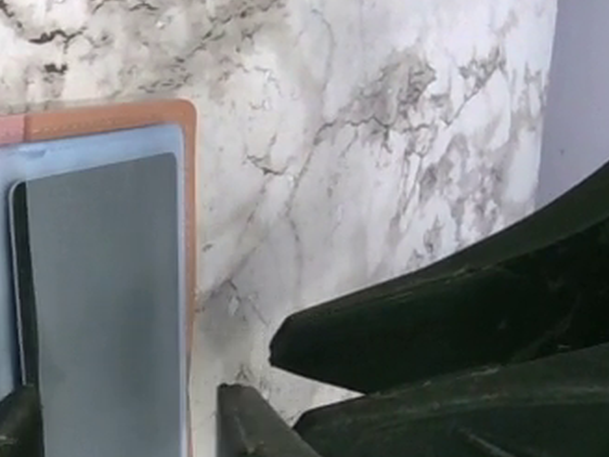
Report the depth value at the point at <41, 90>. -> Approximately 16.3 cm.
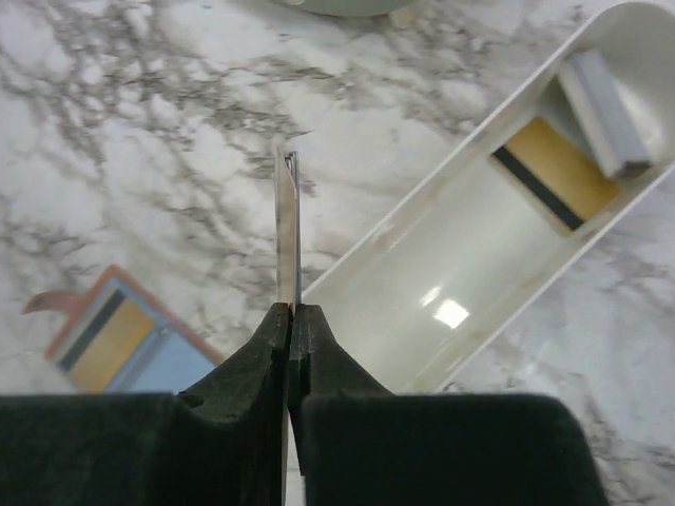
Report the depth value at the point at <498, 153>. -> Approximately 36.6 cm.
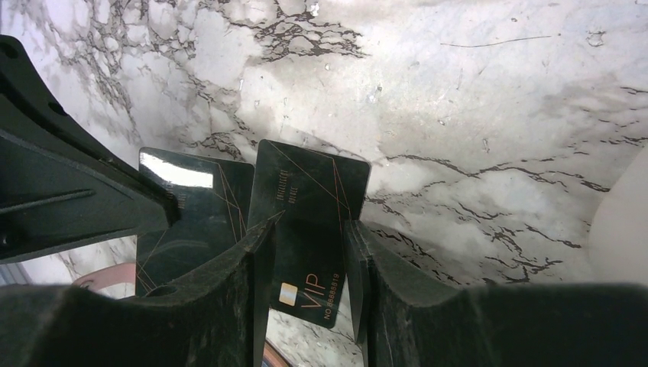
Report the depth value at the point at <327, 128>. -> Approximately 15.8 cm.
